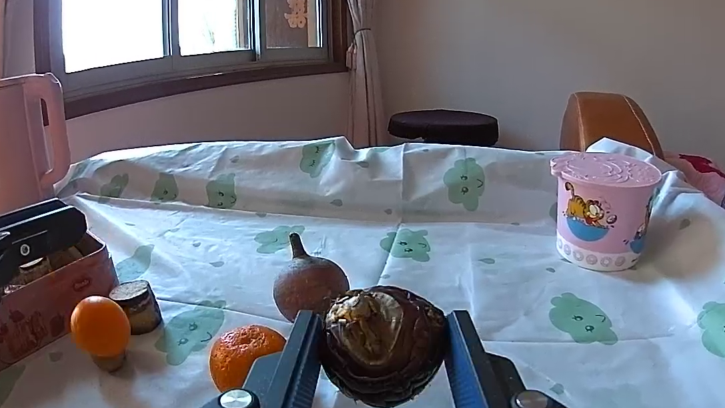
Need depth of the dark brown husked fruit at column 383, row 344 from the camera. 10.5 cm
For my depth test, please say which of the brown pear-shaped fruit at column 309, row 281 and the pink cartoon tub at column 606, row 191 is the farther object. The pink cartoon tub
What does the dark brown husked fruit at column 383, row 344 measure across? 3.5 cm
